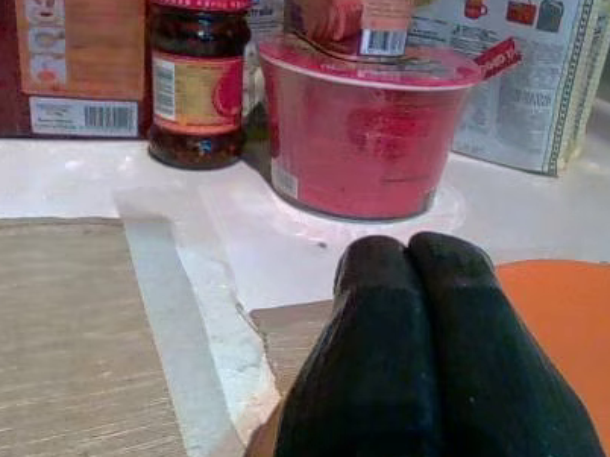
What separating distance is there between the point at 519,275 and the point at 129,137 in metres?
0.269

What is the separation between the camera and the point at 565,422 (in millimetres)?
60

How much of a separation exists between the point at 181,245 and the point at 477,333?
25.3cm

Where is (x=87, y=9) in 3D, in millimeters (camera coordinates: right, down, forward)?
(-128, -129, 372)

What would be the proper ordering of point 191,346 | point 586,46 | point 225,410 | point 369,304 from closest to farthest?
point 369,304
point 225,410
point 191,346
point 586,46

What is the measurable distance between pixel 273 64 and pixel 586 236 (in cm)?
21.0

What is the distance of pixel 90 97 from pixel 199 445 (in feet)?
0.889

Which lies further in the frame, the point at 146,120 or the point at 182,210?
the point at 146,120

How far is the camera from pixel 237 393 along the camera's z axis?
220mm

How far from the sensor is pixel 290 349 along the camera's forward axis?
24.4 centimetres

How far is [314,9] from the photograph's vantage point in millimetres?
348

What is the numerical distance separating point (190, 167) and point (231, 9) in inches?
3.88

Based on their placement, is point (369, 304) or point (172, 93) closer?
point (369, 304)

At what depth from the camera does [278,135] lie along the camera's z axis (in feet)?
1.135

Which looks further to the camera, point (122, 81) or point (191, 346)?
point (122, 81)

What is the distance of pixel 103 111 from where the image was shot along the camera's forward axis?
406 mm

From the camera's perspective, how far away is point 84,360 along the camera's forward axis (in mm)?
228

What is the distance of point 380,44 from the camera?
33.7cm

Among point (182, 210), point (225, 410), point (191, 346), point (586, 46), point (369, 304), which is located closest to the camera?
point (369, 304)

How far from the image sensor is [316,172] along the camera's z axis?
33.8 centimetres

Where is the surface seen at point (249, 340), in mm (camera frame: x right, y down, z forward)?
(-21, 45, 248)

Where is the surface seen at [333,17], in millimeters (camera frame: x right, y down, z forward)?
(16, -115, 332)

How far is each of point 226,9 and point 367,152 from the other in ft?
0.385
